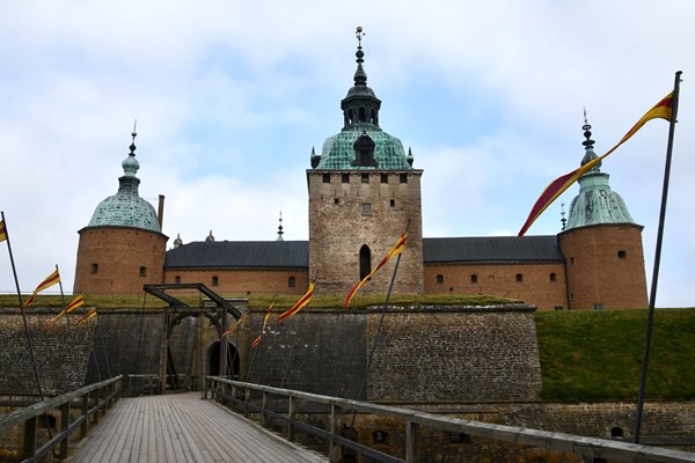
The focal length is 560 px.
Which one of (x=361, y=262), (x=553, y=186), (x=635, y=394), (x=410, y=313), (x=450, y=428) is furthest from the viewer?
(x=361, y=262)

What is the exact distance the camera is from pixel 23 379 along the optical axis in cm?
2436

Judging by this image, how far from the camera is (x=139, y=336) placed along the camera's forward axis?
26.3 meters

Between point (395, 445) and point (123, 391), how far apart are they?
10.3 metres

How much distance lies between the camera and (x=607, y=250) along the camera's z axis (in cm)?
3816

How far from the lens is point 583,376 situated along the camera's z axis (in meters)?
22.7

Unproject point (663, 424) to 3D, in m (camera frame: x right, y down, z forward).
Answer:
(11.91, 7.28, 21.05)

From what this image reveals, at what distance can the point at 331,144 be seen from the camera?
40250 mm

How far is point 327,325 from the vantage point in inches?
1012

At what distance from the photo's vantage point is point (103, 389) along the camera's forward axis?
54.5ft

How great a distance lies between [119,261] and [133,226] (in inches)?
105

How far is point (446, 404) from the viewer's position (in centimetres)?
2220

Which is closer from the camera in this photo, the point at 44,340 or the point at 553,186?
the point at 553,186

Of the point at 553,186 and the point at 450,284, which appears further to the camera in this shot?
the point at 450,284

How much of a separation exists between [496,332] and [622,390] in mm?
5314

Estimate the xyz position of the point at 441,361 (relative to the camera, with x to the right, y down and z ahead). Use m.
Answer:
(4.02, 5.56, 23.78)

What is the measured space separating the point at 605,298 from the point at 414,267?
43.0 feet

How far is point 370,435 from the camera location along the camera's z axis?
20125 millimetres

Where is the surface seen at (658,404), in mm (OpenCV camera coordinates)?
(11901, 6626, 21344)

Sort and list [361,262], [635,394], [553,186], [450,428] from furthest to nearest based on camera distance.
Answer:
[361,262]
[635,394]
[553,186]
[450,428]

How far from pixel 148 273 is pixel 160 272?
1393 millimetres

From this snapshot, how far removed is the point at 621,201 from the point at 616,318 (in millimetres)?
17121
